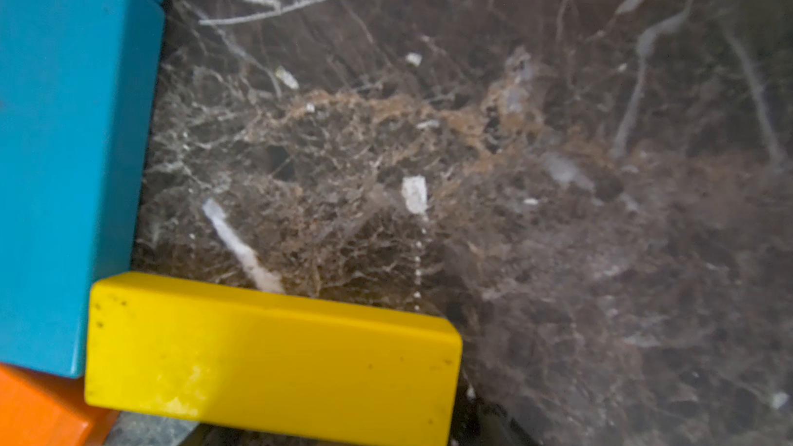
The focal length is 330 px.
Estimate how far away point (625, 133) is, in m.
0.089
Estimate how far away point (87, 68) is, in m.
0.073
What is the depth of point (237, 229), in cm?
9.2
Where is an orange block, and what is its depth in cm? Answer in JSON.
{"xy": [31, 437], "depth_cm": 8.3}
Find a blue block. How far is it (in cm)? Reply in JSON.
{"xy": [77, 22], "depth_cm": 7.2}
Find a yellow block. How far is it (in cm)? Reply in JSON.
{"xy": [223, 355], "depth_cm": 7.9}
